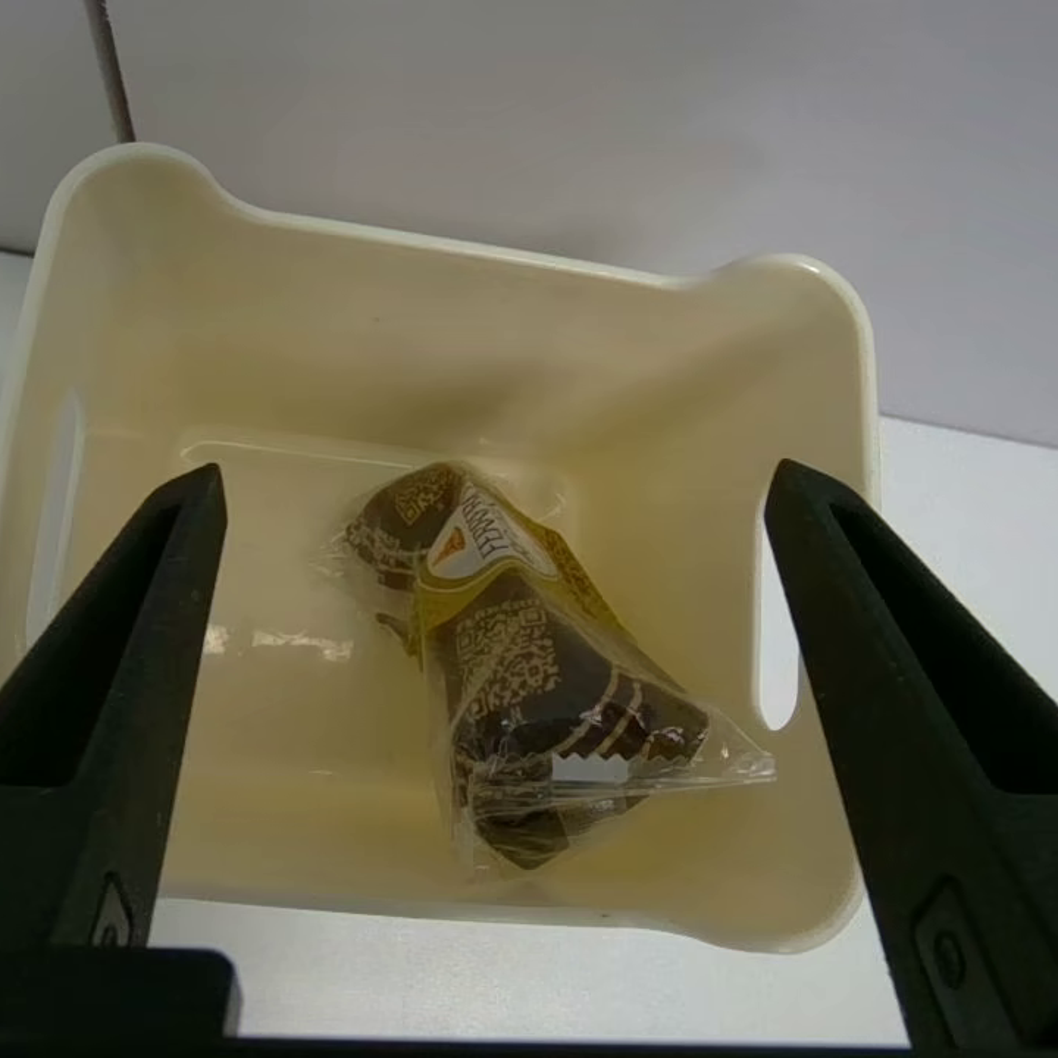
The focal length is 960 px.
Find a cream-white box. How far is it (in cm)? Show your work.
Pixel: (434, 256)
Edge pixels: (402, 916), (480, 246)
Span in pixels = sqrt((480 - 402)^2 + (916 - 246)^2) = 675 px
True span: about 10.5 cm
Distance = focal length * true span / span in pixels = 960 * 10.5 / 675 = 14.9 cm
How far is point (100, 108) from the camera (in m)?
0.185
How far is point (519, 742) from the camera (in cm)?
14.8
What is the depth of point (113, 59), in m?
0.169
